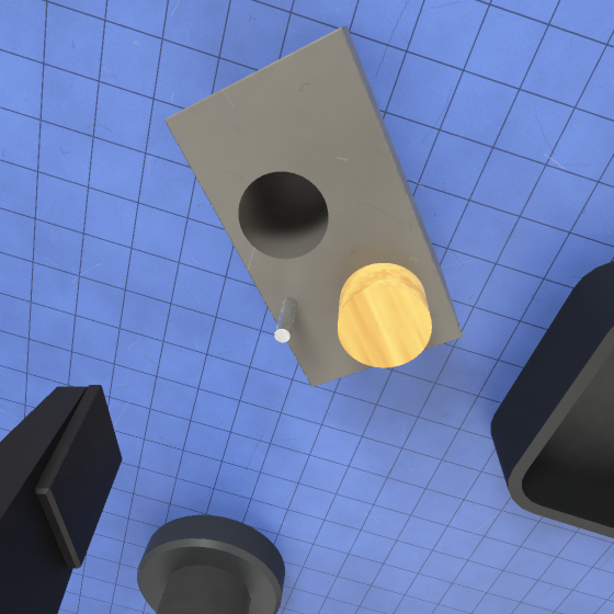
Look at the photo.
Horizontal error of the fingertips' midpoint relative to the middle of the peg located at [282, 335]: 4cm
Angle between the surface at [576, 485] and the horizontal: 90 deg
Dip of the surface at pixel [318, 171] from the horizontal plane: 0 deg
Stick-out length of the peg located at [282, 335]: 2cm
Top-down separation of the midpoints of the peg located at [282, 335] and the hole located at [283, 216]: 3cm
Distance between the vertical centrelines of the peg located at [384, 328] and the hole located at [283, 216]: 4cm
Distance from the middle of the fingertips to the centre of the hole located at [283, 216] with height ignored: 3cm
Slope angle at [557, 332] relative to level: 90 deg
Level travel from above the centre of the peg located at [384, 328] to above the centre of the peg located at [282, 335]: 3cm
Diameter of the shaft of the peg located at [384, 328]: 3cm
